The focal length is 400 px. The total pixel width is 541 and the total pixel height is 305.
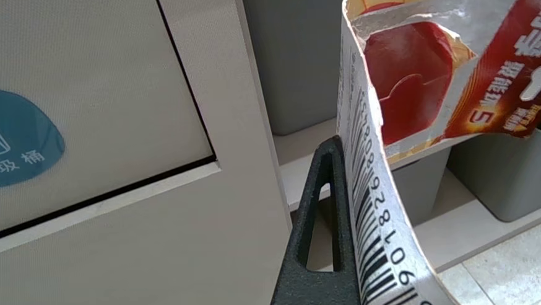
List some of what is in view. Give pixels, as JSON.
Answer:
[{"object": "red-orange blister card", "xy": [487, 64]}]

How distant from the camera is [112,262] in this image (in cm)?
44.8

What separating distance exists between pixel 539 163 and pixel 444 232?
10.16 inches

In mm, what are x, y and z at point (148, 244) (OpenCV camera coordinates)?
(-130, 99, 448)

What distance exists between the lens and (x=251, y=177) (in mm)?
435

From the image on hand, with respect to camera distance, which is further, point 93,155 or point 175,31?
point 93,155

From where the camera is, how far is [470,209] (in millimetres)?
913

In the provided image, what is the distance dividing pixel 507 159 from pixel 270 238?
21.27 inches

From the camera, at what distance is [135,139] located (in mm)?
371

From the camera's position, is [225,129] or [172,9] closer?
[172,9]

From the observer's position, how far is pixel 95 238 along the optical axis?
16.33 inches

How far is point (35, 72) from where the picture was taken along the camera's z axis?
0.298 m

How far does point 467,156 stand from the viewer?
0.892 meters

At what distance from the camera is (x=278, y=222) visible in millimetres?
503

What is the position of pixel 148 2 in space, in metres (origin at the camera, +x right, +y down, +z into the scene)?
(-0.082, -0.101, 0.288)

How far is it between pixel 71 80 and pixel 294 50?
0.257 meters

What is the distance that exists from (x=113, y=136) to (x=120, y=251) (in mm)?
144

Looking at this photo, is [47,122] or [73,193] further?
[73,193]
